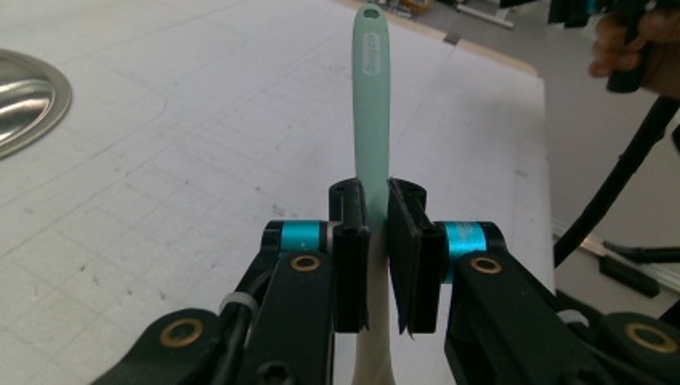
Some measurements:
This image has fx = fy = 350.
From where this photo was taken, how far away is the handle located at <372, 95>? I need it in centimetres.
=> around 11.0 centimetres
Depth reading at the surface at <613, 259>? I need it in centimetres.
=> around 123.0 centimetres
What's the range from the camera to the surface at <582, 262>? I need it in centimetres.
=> around 122.9 centimetres
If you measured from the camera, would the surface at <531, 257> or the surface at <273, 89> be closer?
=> the surface at <531, 257>
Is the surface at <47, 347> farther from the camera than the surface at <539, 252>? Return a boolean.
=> false
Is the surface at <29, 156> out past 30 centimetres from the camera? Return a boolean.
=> false
